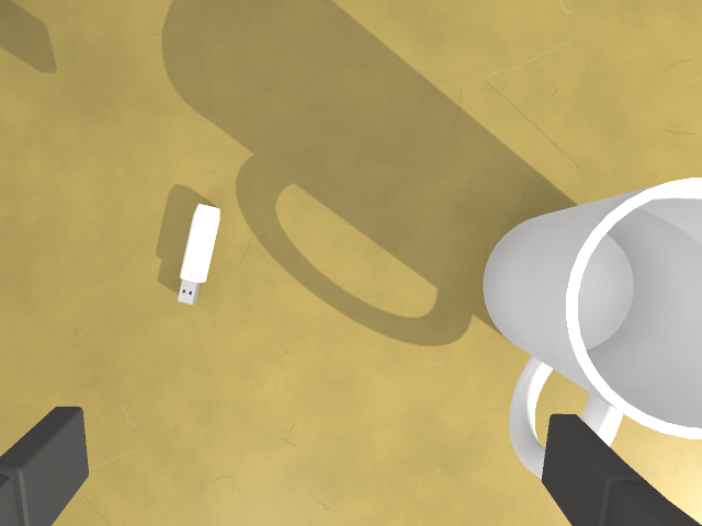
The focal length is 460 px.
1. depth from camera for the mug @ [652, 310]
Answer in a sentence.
Looking through the camera, the mug @ [652, 310] is about 21.0 centimetres away.
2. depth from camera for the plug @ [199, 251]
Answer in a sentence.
Looking through the camera, the plug @ [199, 251] is about 23.0 centimetres away.
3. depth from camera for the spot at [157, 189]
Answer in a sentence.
Looking through the camera, the spot at [157, 189] is about 24.3 centimetres away.
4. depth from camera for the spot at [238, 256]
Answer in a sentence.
Looking through the camera, the spot at [238, 256] is about 24.1 centimetres away.
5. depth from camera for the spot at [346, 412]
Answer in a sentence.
Looking through the camera, the spot at [346, 412] is about 23.9 centimetres away.
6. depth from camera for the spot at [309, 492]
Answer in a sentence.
Looking through the camera, the spot at [309, 492] is about 24.0 centimetres away.
